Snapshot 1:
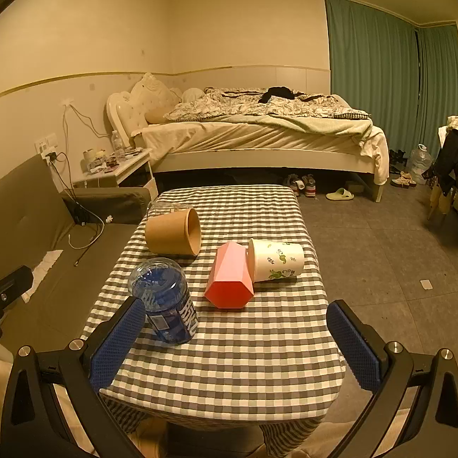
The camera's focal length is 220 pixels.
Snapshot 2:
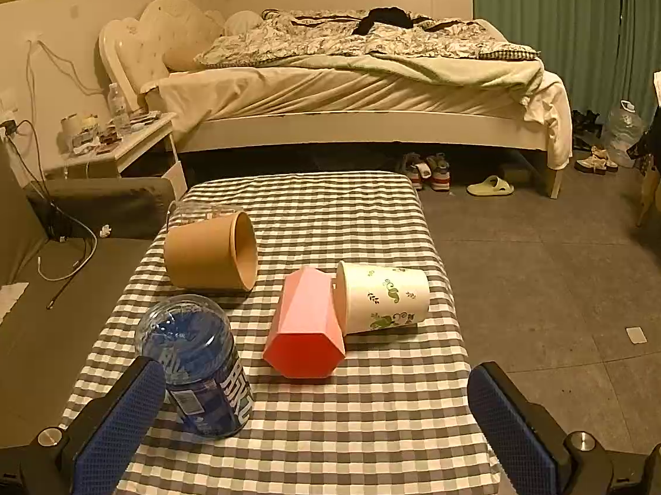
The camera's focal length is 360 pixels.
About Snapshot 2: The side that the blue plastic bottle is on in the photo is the left.
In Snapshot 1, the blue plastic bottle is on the left.
